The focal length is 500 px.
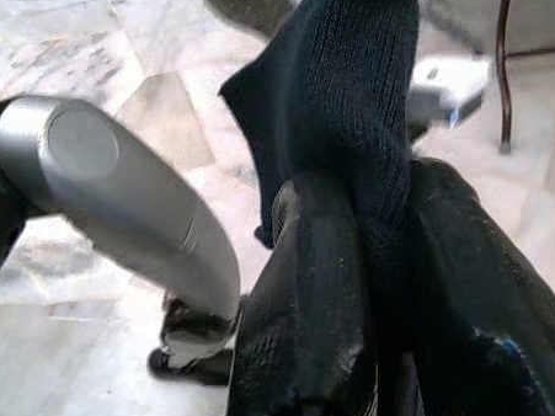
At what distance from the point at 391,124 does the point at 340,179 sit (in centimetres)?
1.3

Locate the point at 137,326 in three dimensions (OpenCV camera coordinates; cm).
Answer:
(-25.5, 21.8, 92.3)

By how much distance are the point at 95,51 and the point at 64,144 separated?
1073 millimetres

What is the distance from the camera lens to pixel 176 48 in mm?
1297

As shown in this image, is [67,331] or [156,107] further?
[156,107]

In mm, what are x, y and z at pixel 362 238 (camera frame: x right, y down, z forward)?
(12, 4, 70)

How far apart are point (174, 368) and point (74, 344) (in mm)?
207

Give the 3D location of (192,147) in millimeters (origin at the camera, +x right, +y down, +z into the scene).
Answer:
(-186, -134, 1118)

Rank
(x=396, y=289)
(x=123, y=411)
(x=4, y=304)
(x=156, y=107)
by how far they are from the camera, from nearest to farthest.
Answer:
1. (x=396, y=289)
2. (x=123, y=411)
3. (x=4, y=304)
4. (x=156, y=107)

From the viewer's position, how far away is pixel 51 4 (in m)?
1.43

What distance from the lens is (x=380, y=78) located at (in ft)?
0.27

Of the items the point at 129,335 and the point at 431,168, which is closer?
the point at 431,168

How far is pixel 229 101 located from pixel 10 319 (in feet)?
3.20

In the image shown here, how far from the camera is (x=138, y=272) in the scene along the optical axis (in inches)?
17.88

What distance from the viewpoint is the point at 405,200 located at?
73mm

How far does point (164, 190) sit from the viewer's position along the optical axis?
15.89 inches

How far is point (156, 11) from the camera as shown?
1.38m

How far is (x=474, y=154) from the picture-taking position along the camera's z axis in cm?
107.7

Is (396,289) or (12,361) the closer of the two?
(396,289)

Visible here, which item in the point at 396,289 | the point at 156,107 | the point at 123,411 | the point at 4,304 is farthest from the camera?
the point at 156,107

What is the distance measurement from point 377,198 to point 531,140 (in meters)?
1.17

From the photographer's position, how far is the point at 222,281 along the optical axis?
50.7 cm

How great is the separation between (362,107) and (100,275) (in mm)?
986
